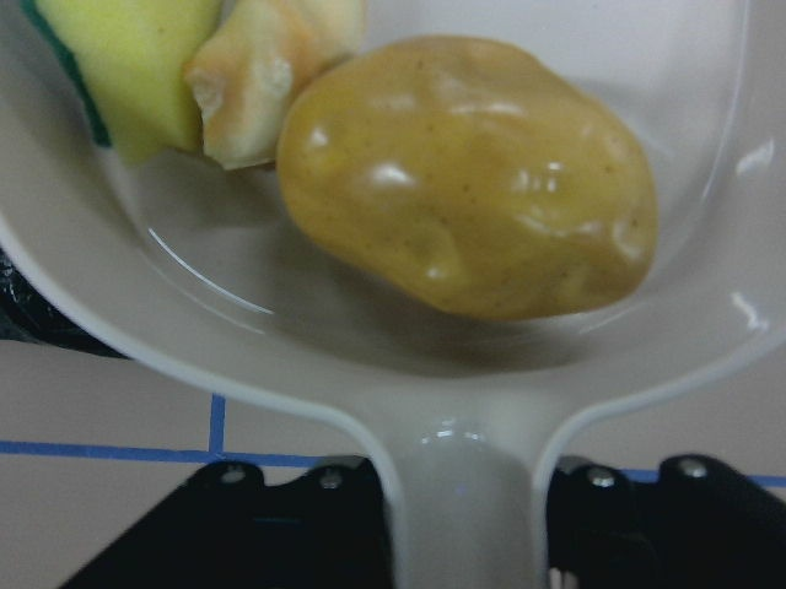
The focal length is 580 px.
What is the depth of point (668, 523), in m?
0.10
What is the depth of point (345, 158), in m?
0.14
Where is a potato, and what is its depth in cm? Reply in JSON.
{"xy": [446, 166], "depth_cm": 13.8}
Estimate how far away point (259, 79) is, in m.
0.15
